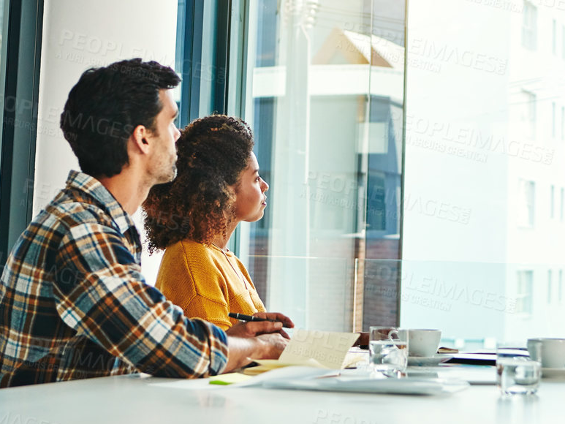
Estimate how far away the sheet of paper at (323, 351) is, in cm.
224.2
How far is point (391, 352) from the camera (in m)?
2.14
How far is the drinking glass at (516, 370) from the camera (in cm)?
193.5
